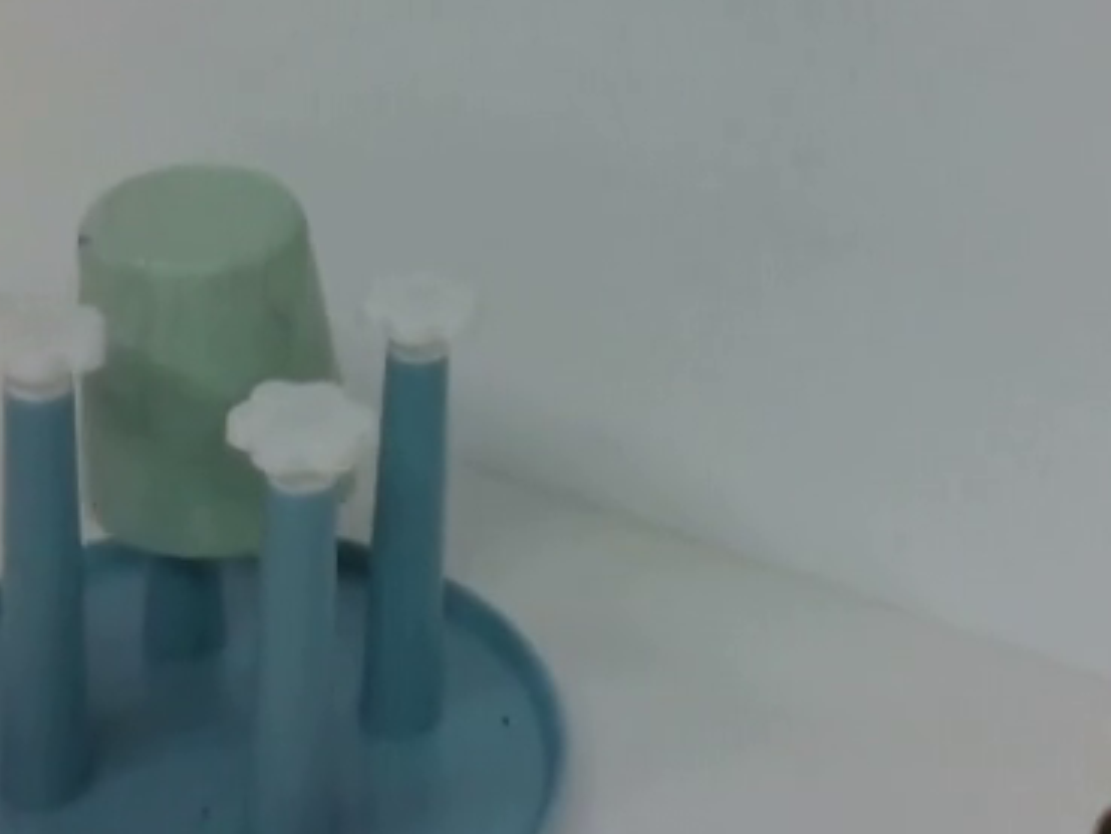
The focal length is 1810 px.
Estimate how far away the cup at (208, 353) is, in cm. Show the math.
Real span ≈ 9.2 cm
Opposite edges: (202, 166), (216, 554)
Span in the image = sqrt((216 - 202)^2 + (554 - 166)^2) = 388 px
Distance from the camera = focal length * real span / span in the image = 1810 * 9.2 / 388 = 42.9 cm
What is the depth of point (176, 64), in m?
0.600
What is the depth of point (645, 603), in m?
0.551
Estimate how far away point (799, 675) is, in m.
0.530
